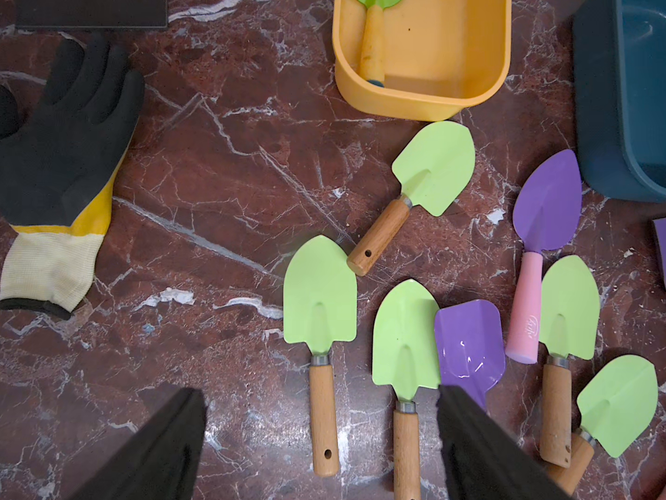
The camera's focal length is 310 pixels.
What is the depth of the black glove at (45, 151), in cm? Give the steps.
Real span ≈ 23.4 cm
Opposite edges: (2, 308), (75, 42)
Span in the image = √((75 - 2)² + (308 - 42)²) = 276 px
Distance from the camera = focal length · real span / span in the image = 310 · 23.4 / 276 = 26.3 cm
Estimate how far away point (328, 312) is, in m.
0.308
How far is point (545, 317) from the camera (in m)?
0.328
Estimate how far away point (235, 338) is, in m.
0.300
